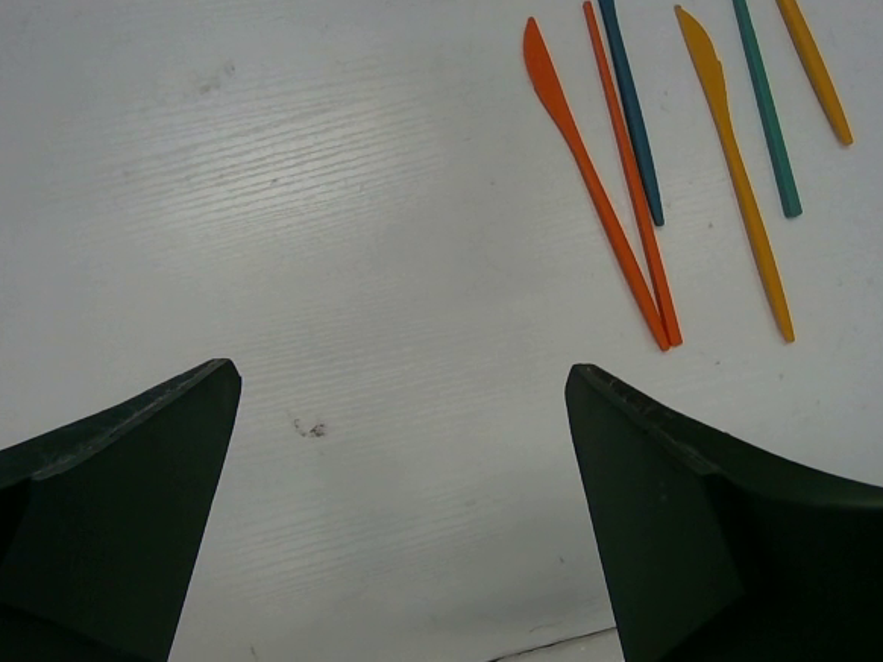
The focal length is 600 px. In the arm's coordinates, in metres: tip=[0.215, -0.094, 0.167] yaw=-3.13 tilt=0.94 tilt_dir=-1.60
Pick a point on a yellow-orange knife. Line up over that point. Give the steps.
Yellow-orange knife: at (707, 63)
Going straight down, the gripper lands at: (394, 358)
Gap right in the picture ≈ 0.164 m
Gap up in the picture ≈ 0.157 m
Picture right, in the arm's axes = (cos(yaw), sin(yaw)) = (cos(-3.13), sin(-3.13)) = (-1.000, -0.012)
Picture up, in the arm's axes = (-sin(yaw), cos(yaw)) = (0.012, -1.000)
Move = gap right × picture right + gap up × picture up = 0.164 × (-1.000, -0.012) + 0.157 × (0.012, -1.000) = (-0.162, -0.159) m
New position = tip + move = (0.215, -0.094) + (-0.162, -0.159) = (0.053, -0.253) m
Length of the move = √((-0.162)² + (-0.159)²) = 0.227 m
Lined up before moving (within 0.02 m)? 0.227 ≥ 0.02, so no
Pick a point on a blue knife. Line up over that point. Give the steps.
Blue knife: at (644, 146)
Going straight down, the gripper lands at: (394, 358)
Gap right in the picture ≈ 0.128 m
Gap up in the picture ≈ 0.112 m
Picture right, in the arm's axes = (cos(yaw), sin(yaw)) = (cos(-3.13), sin(-3.13)) = (-1.000, -0.012)
Picture up, in the arm's axes = (-sin(yaw), cos(yaw)) = (0.012, -1.000)
Move = gap right × picture right + gap up × picture up = 0.128 × (-1.000, -0.012) + 0.112 × (0.012, -1.000) = (-0.127, -0.114) m
New position = tip + move = (0.215, -0.094) + (-0.127, -0.114) = (0.088, -0.208) m
Length of the move = √((-0.127)² + (-0.114)²) = 0.171 m
Lined up before moving (within 0.02 m)? 0.171 ≥ 0.02, so no
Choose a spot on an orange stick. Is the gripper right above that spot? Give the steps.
Orange stick: at (539, 63)
Going straight down, the gripper lands at: (394, 358)
Gap right in the picture ≈ 0.074 m
Gap up in the picture ≈ 0.154 m
Picture right, in the arm's axes = (cos(yaw), sin(yaw)) = (cos(-3.13), sin(-3.13)) = (-1.000, -0.012)
Picture up, in the arm's axes = (-sin(yaw), cos(yaw)) = (0.012, -1.000)
Move = gap right × picture right + gap up × picture up = 0.074 × (-1.000, -0.012) + 0.154 × (0.012, -1.000) = (-0.072, -0.155) m
New position = tip + move = (0.215, -0.094) + (-0.072, -0.155) = (0.143, -0.249) m
Length of the move = √((-0.072)² + (-0.155)²) = 0.171 m
Lined up (within 0.02 m)? 0.171 ≥ 0.02, so no
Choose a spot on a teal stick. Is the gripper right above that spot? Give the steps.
Teal stick: at (754, 61)
Going straight down, the gripper lands at: (394, 358)
Gap right in the picture ≈ 0.188 m
Gap up in the picture ≈ 0.158 m
Picture right, in the arm's axes = (cos(yaw), sin(yaw)) = (cos(-3.13), sin(-3.13)) = (-1.000, -0.012)
Picture up, in the arm's axes = (-sin(yaw), cos(yaw)) = (0.012, -1.000)
Move = gap right × picture right + gap up × picture up = 0.188 × (-1.000, -0.012) + 0.158 × (0.012, -1.000) = (-0.186, -0.160) m
New position = tip + move = (0.215, -0.094) + (-0.186, -0.160) = (0.029, -0.254) m
Length of the move = √((-0.186)² + (-0.160)²) = 0.245 m
Lined up (within 0.02 m)? 0.245 ≥ 0.02, so no
